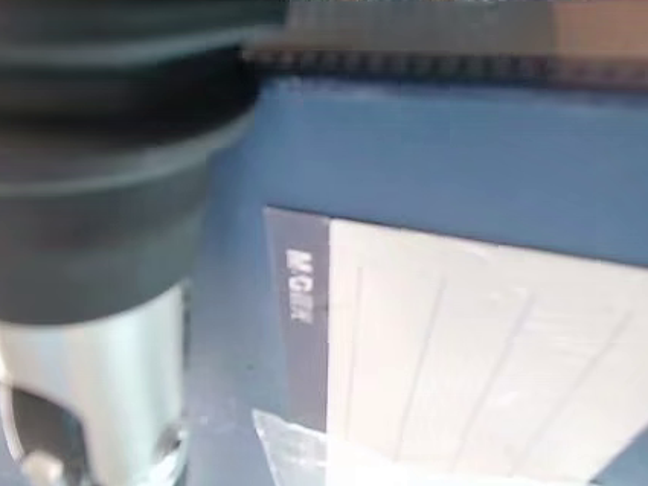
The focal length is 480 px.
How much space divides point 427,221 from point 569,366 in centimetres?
3.4

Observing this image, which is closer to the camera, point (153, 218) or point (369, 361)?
point (153, 218)

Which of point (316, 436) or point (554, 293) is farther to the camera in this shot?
point (316, 436)

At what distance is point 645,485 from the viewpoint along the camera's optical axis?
0.306 ft

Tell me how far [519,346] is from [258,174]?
4.7cm

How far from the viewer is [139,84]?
51mm

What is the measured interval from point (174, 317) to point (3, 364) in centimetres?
2.4

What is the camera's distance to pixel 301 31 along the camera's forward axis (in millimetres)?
61

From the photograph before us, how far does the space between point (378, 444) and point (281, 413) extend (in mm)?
22

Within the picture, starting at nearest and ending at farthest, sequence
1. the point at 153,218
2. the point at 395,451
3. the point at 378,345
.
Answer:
the point at 153,218 < the point at 378,345 < the point at 395,451

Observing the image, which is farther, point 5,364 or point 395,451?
point 395,451

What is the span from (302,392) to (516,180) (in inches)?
2.42

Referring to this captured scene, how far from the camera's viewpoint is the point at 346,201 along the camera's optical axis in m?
0.066

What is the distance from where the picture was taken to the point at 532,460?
0.314 ft

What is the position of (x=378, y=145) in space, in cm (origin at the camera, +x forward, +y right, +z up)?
(6.0, 0.7, 1.2)

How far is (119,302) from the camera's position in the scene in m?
0.062

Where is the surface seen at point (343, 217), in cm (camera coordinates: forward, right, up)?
(6.8, 0.3, 0.4)

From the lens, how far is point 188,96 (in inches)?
2.15

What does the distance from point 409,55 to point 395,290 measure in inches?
1.34

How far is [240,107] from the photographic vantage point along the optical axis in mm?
58

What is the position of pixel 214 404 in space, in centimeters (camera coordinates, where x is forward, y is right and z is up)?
(11.2, -2.6, -3.8)

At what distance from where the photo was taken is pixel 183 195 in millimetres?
61

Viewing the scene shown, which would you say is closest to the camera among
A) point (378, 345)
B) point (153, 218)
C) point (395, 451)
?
point (153, 218)
